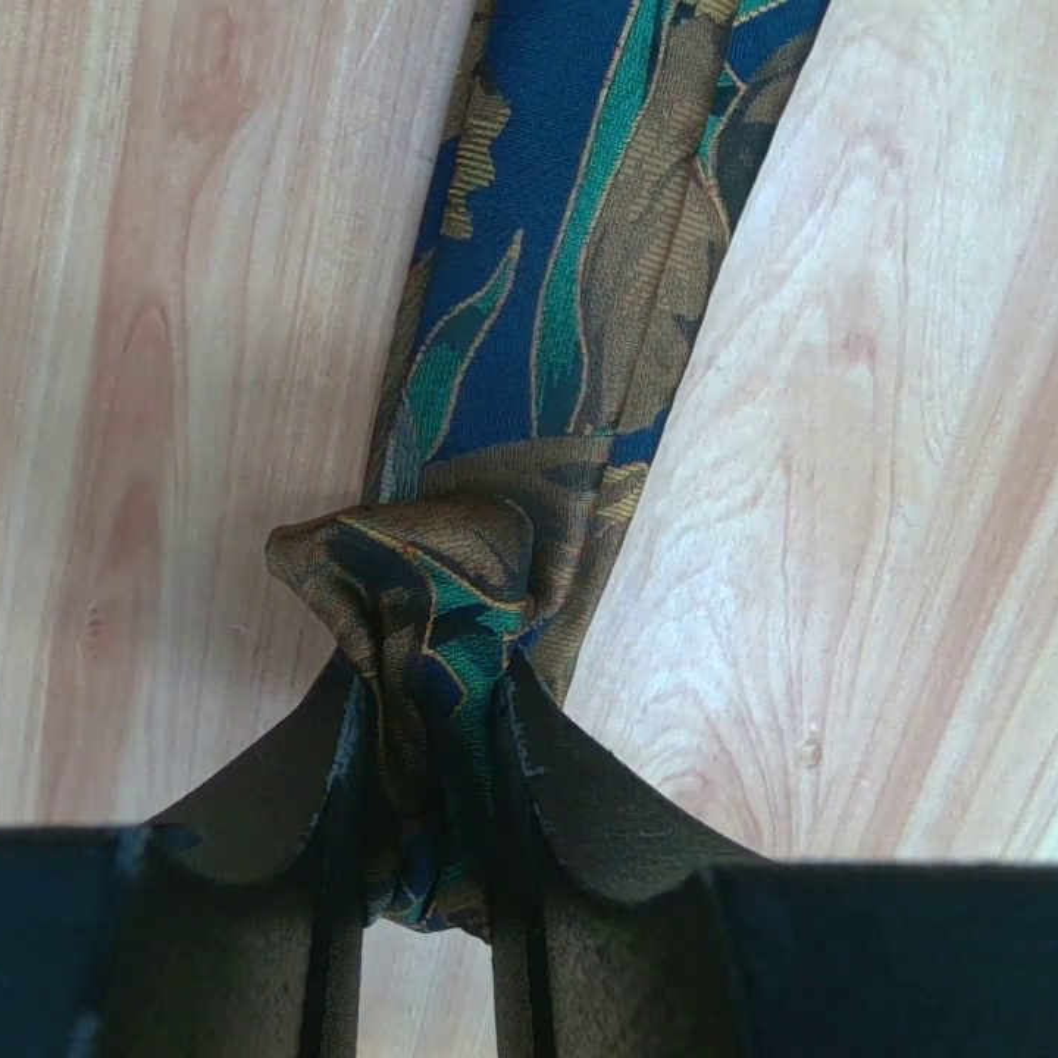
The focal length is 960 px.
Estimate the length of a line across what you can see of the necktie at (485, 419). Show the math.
Actual span ≈ 4.3 cm
Edges: (384, 382), (645, 477)
Apparent span = sqrt((645 - 384)^2 + (477 - 382)^2) = 278 px
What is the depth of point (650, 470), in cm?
15.0
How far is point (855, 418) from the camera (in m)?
0.149
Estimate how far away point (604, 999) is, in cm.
5.2
